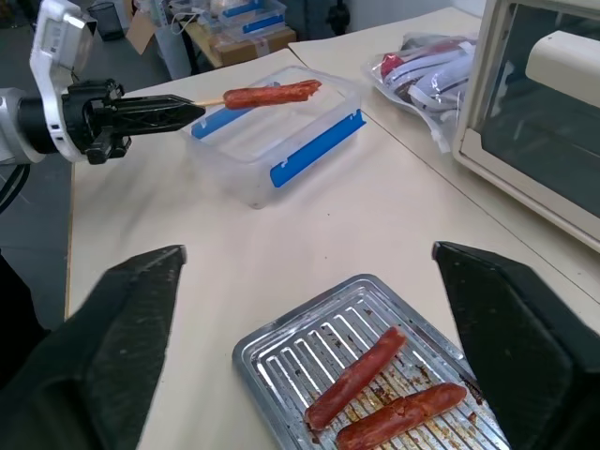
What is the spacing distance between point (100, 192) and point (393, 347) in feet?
1.11

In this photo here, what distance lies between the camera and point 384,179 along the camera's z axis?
1.273ft

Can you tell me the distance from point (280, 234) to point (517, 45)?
0.24 metres

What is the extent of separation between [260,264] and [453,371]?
16.6 cm

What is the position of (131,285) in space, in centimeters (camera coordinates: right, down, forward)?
(-3.1, 1.2, 7.1)

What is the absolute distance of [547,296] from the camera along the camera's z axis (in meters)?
0.07

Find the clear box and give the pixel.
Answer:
[272,141]

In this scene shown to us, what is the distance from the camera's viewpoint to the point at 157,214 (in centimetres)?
36.9

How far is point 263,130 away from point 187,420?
1.087 feet

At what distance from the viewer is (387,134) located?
0.44m

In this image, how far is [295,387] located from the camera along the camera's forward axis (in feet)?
0.75

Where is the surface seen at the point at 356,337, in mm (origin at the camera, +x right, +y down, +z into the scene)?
(41, 75, 248)

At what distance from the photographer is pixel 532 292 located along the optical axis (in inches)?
2.63

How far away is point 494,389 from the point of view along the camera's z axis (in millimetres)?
73

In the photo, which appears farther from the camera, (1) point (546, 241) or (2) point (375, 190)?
(2) point (375, 190)

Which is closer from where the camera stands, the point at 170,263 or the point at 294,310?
the point at 170,263

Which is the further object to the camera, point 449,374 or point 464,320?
point 449,374

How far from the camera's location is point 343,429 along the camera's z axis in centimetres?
20.6
